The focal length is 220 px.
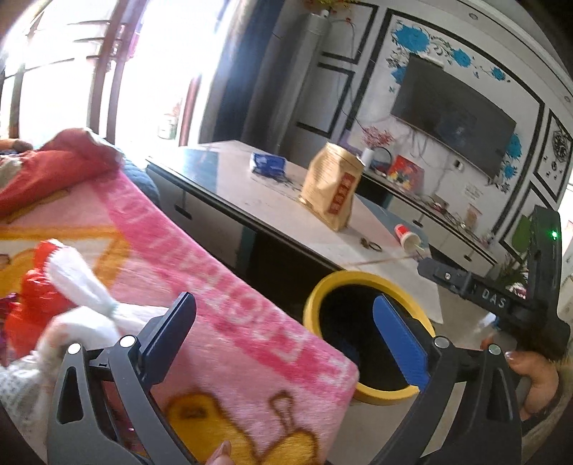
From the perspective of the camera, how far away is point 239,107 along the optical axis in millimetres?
1683

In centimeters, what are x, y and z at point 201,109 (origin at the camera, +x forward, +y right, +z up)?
(145.9, -67.3, 100.9)

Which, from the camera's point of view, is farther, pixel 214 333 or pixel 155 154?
pixel 155 154

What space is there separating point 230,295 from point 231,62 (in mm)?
1759

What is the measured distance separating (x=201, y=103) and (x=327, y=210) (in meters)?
1.461

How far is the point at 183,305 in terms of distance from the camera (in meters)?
0.095

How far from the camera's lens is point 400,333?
0.263ft

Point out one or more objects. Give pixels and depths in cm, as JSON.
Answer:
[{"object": "yellow-rimmed black trash bin", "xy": [369, 336], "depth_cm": 45.4}, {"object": "pink blanket", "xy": [222, 297], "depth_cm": 22.9}]

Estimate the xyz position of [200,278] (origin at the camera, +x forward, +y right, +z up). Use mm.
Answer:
(239, -99, -50)

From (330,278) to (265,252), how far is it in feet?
1.042

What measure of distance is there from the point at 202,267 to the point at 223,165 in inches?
30.74

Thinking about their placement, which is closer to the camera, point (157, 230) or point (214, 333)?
point (214, 333)

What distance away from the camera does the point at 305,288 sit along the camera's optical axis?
2.138 ft

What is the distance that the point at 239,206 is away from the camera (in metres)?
0.671

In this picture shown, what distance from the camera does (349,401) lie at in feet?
0.557

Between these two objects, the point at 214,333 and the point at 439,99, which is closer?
the point at 214,333

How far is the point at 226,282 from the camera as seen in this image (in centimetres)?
24.8

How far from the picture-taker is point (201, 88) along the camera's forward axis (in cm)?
139.9
